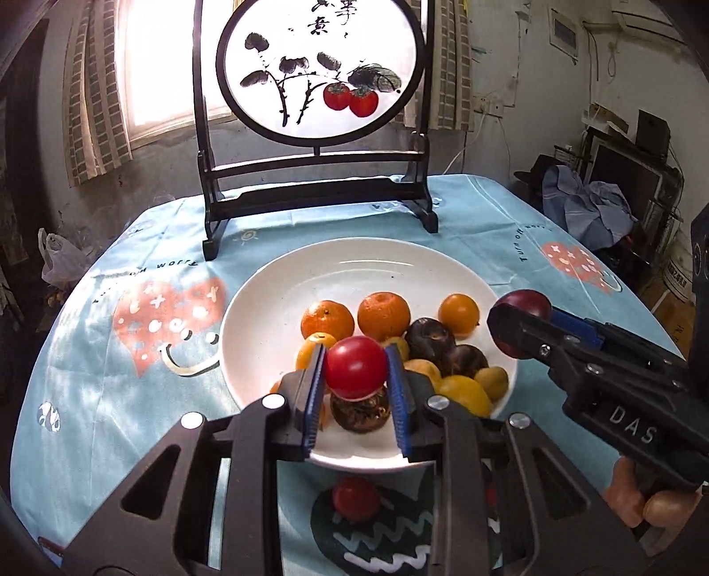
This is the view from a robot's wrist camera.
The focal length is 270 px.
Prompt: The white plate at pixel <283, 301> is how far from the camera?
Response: 27.0 cm.

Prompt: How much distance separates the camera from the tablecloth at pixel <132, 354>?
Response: 20.2 cm.

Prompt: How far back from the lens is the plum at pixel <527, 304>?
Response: 12.4 cm.

